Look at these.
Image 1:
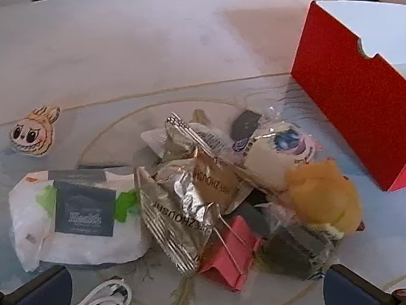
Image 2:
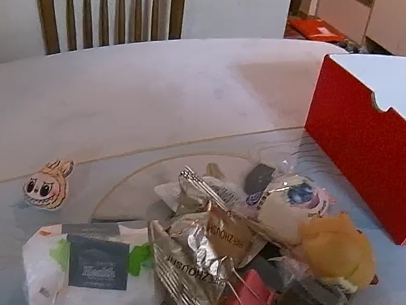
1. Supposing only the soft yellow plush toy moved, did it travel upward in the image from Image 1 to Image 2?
No
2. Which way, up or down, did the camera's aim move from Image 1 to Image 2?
Up
